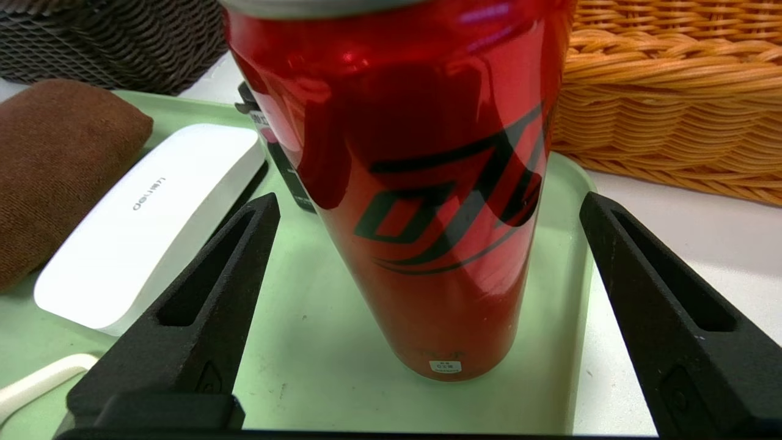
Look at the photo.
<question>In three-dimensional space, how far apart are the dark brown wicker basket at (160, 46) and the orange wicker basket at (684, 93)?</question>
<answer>324 mm</answer>
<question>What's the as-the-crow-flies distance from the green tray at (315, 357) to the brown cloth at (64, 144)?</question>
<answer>183 mm</answer>
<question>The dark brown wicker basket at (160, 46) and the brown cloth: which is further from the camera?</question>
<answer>the dark brown wicker basket</answer>
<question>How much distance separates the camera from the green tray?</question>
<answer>170 mm</answer>
